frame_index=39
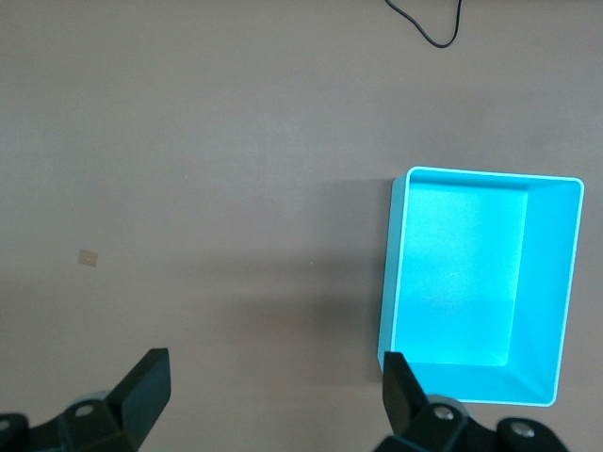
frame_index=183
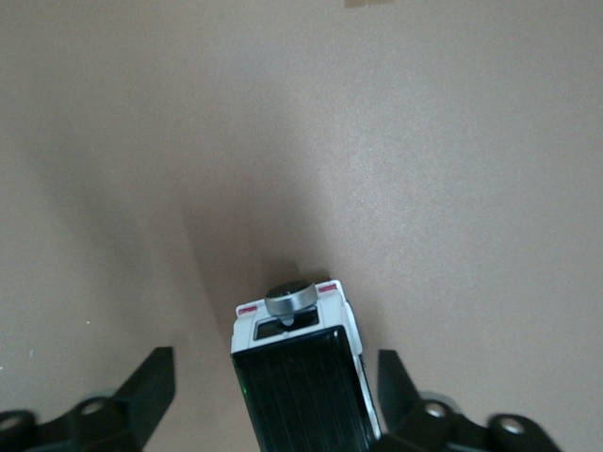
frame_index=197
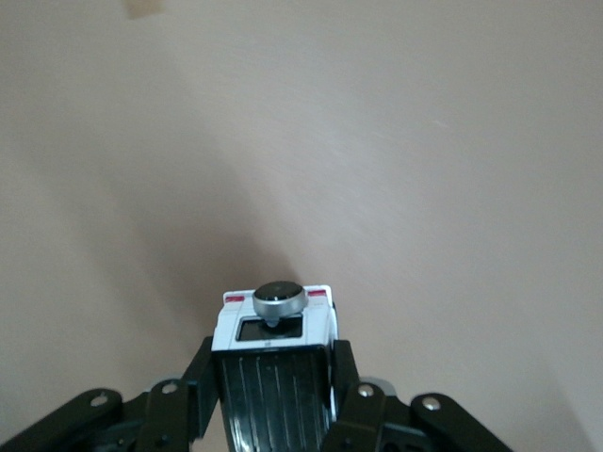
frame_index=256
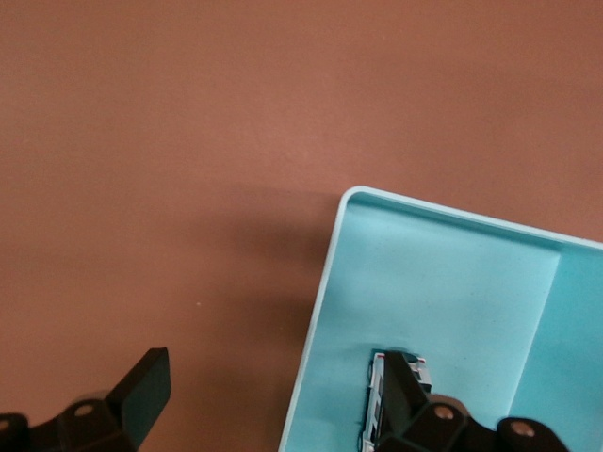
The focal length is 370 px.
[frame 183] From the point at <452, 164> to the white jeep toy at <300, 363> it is 117 millimetres.
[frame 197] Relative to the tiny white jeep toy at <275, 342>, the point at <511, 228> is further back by 105 millimetres.
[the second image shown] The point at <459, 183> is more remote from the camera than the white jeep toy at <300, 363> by 45 millimetres.
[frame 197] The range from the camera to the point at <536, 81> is 240 millimetres.
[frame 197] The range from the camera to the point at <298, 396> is 141 millimetres.
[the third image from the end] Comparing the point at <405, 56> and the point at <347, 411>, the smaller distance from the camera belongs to the point at <347, 411>.
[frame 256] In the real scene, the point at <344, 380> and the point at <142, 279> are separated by 235 millimetres, point to point.
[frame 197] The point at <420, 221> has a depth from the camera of 241 millimetres.
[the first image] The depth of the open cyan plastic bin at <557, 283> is 506 millimetres.
